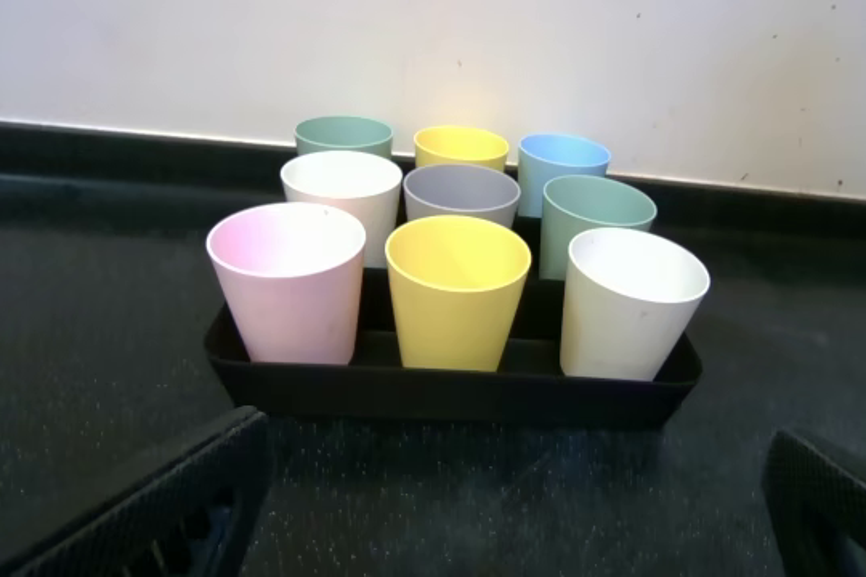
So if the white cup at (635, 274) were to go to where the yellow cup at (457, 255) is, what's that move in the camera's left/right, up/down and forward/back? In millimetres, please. left 109 mm, up 12 mm, back 3 mm
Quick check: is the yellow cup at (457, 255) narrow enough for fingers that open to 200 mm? yes
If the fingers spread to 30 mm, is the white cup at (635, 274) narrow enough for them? no
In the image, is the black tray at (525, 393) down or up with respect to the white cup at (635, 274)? down
